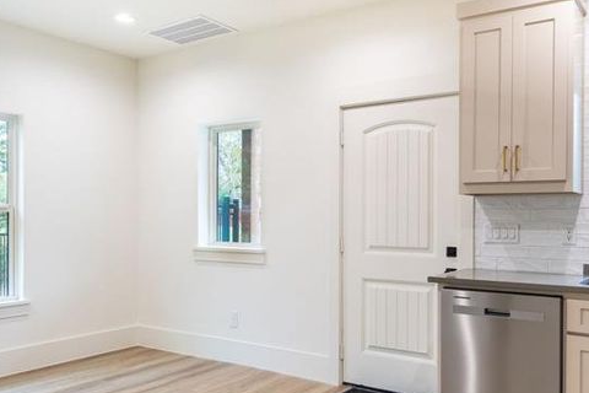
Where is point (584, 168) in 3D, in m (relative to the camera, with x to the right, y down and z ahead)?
(1.64, -0.16, 2.96)

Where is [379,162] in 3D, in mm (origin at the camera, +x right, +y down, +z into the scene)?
(623, -242, 3925)

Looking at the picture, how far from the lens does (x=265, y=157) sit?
179 inches

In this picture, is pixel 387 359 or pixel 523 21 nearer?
pixel 523 21

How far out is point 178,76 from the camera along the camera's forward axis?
5.22m

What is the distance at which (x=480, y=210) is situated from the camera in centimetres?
340

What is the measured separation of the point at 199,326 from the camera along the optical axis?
497cm

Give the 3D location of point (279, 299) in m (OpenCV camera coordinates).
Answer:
(-0.11, 0.82, 4.42)

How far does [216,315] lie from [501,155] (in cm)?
289

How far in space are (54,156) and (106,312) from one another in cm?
147

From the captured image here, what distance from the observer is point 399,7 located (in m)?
3.83

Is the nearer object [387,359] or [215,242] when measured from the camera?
[387,359]

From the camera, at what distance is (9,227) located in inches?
185

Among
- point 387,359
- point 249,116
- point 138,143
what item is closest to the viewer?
point 387,359

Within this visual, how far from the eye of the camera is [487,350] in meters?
2.70

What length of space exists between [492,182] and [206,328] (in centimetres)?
295

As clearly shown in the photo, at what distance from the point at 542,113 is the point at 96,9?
3249 millimetres

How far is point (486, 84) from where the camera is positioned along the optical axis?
119 inches

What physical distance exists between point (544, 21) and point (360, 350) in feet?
8.18

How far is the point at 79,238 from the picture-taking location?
5.06 metres

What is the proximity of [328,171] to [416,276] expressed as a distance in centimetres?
104

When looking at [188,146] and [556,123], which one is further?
[188,146]

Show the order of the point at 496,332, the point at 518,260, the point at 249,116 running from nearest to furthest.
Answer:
the point at 496,332 < the point at 518,260 < the point at 249,116
